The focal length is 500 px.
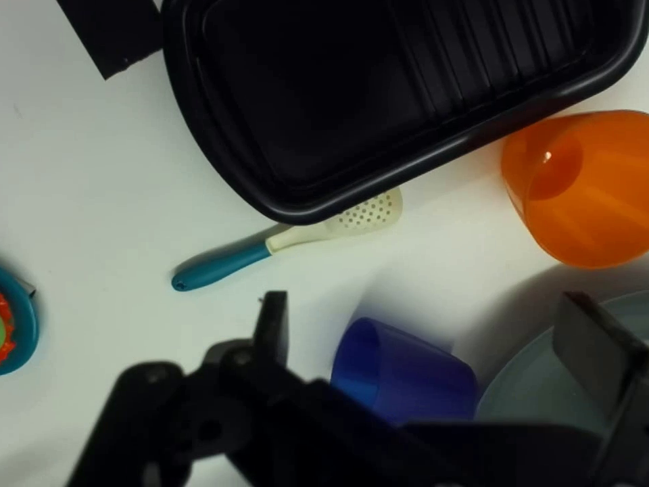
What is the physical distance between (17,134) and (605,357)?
0.332m

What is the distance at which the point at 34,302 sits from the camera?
1.143 ft

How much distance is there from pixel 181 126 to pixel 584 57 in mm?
237

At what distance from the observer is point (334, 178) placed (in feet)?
1.000

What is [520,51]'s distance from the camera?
283mm

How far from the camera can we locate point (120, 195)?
12.62 inches

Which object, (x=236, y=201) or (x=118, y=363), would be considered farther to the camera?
(x=118, y=363)

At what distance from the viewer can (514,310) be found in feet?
1.146

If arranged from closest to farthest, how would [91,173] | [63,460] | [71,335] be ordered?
[91,173] → [71,335] → [63,460]

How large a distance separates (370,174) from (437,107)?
5.9 centimetres

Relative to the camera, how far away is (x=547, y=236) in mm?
265

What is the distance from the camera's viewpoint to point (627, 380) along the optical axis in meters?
0.120

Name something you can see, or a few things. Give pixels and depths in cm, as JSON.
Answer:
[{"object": "orange cup", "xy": [598, 189], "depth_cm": 28.8}, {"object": "black tray", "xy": [328, 102], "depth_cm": 29.6}, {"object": "slotted spoon", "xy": [227, 263], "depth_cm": 32.4}]

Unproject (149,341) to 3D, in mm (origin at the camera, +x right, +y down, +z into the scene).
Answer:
(-127, 72, 361)

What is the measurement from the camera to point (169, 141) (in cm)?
30.8

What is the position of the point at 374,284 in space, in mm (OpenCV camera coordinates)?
(35, 28, 343)

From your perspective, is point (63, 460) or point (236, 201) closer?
point (236, 201)

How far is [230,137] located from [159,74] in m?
0.059
